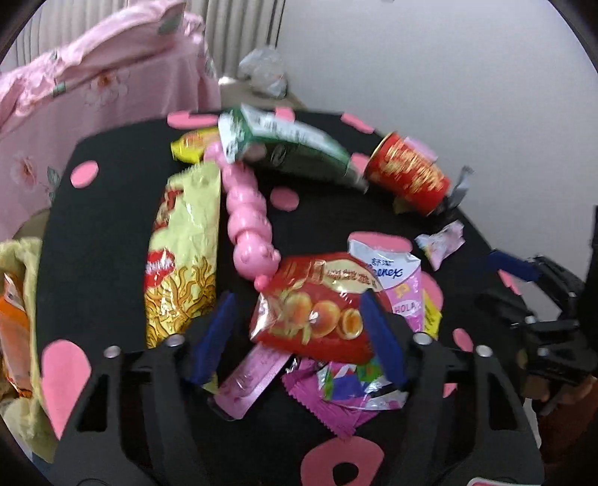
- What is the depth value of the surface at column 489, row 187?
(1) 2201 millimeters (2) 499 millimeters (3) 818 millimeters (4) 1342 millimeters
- (2)
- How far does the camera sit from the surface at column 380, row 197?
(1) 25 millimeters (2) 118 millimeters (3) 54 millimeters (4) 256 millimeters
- (4)
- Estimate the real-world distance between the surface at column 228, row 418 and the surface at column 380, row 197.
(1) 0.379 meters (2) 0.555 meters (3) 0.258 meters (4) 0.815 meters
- (3)
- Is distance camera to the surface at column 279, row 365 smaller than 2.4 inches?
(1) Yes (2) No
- (2)
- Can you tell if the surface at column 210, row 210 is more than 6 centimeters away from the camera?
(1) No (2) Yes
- (2)
